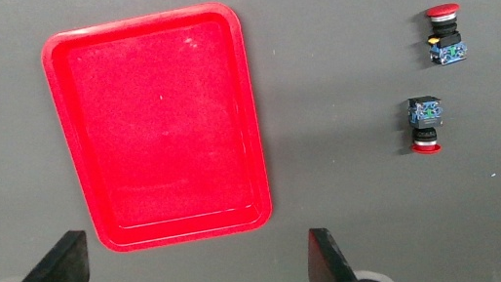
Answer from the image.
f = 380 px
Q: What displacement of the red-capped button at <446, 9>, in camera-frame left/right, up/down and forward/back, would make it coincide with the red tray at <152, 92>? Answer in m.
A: left 0.391 meters, then down 0.105 meters, then forward 0.049 meters
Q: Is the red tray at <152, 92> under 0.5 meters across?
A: yes
